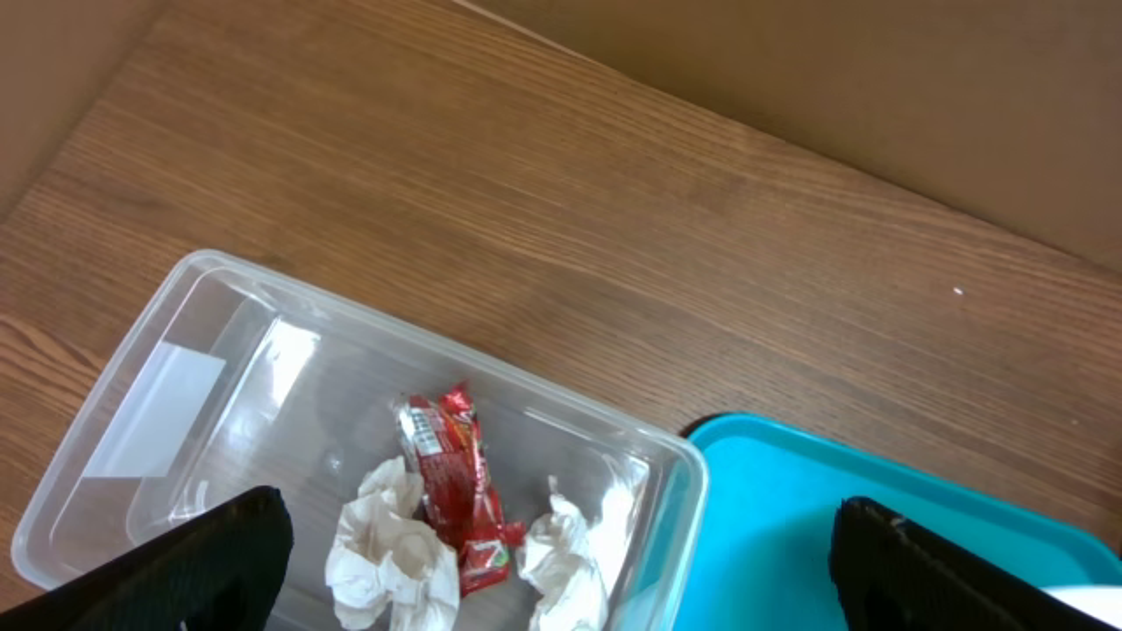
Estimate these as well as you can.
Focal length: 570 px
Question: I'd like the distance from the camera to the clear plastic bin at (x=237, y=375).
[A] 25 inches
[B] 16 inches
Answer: [B] 16 inches

